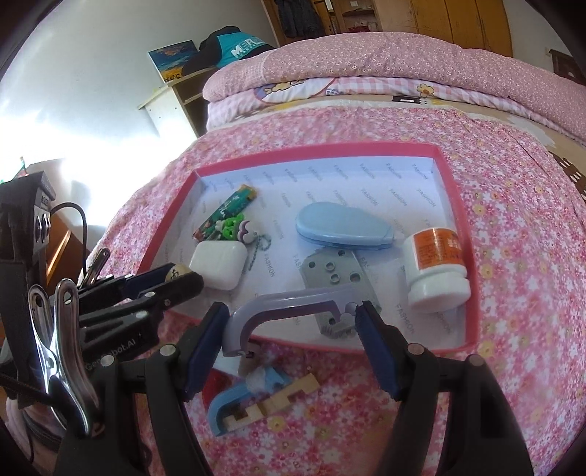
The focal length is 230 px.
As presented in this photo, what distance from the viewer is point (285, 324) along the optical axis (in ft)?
0.51

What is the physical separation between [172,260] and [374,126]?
35.7cm

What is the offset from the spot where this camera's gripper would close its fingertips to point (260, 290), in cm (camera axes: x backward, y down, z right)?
(-4.6, -0.2, -2.7)

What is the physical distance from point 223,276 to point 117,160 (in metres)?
1.48

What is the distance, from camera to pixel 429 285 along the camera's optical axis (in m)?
0.10

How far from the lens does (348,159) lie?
0.682ft

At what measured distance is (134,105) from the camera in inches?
40.08

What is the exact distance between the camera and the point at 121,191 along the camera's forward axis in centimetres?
110.8

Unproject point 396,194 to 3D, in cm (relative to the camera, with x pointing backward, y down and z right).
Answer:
(-18.4, -4.6, 9.2)

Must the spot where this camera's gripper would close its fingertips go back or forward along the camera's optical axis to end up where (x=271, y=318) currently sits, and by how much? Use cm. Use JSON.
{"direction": "back", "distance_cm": 2.1}

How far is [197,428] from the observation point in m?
0.13

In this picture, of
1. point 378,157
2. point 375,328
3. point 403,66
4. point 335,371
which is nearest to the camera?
point 375,328

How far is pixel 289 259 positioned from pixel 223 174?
14.9 centimetres

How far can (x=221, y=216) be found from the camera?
21.7 cm

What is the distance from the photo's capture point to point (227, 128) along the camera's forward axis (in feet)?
1.59

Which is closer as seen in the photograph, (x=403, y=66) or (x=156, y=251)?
(x=156, y=251)

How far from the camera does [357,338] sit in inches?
5.30

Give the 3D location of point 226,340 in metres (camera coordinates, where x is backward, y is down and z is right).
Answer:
(-0.098, 0.045, -0.031)

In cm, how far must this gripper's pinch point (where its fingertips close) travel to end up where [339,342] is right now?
4.1

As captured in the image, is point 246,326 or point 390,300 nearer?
point 246,326

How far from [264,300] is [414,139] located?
0.32m

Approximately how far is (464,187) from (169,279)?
283mm

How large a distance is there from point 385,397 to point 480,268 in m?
0.12

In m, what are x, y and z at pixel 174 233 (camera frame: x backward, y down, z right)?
(-0.235, -0.015, -0.137)

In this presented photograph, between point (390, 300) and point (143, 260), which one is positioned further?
point (143, 260)

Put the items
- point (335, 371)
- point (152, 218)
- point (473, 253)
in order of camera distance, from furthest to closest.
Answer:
1. point (152, 218)
2. point (335, 371)
3. point (473, 253)

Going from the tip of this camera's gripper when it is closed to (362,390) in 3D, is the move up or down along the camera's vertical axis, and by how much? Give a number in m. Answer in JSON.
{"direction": "down", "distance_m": 0.054}
